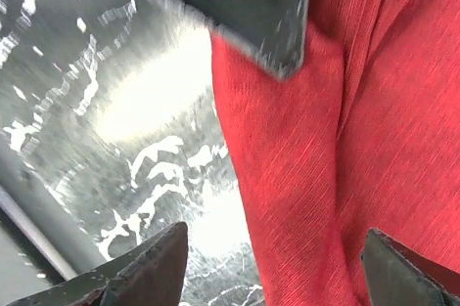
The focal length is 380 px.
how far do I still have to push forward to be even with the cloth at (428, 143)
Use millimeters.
57 millimeters.

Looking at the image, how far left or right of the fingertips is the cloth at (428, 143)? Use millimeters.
78 millimeters to the right.

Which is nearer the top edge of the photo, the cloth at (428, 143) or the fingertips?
The cloth at (428, 143).

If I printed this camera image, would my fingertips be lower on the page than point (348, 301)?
No.

